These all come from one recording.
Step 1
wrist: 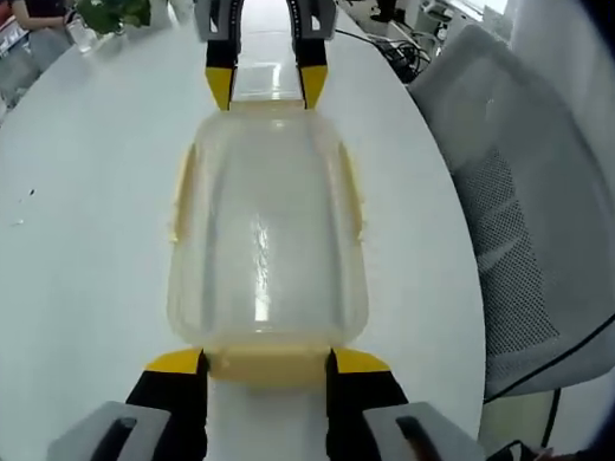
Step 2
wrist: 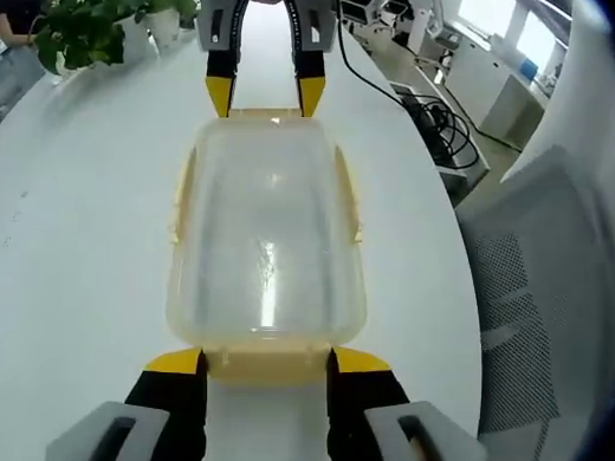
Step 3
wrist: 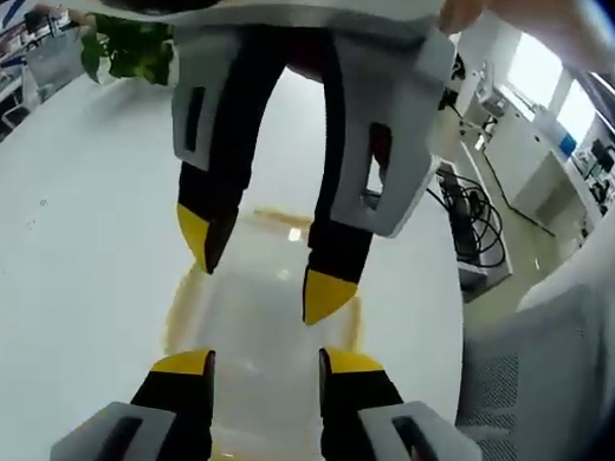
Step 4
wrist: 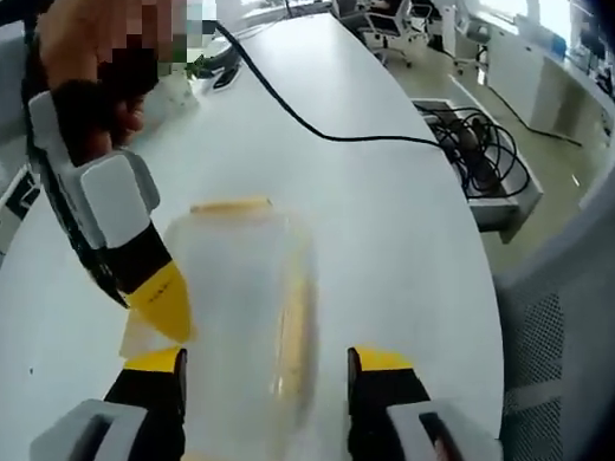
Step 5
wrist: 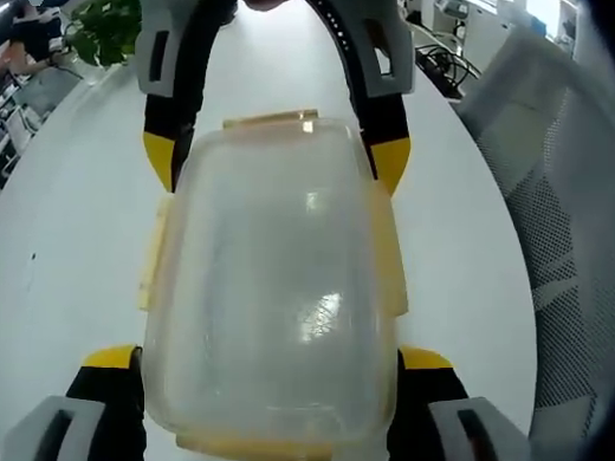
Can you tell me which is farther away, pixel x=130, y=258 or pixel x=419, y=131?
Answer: Pixel x=419, y=131
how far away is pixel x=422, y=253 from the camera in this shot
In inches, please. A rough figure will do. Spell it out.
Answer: Seven inches
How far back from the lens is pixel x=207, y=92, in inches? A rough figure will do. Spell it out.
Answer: Twelve inches
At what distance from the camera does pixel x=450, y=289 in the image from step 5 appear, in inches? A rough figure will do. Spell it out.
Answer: Six inches
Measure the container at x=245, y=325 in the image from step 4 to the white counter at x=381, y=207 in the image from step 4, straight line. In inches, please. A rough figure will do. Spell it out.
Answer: Seven inches
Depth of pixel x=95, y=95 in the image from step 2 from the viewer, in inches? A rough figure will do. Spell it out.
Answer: Twelve inches
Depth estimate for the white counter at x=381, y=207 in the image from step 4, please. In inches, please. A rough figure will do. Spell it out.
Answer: Ten inches
